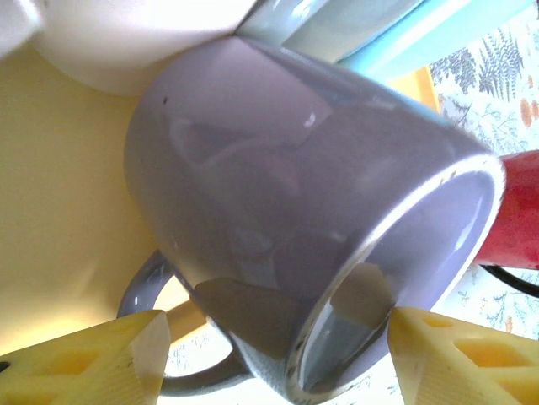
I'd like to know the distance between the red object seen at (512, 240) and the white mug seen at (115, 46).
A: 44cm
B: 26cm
B
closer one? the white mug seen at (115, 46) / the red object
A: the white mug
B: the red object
A
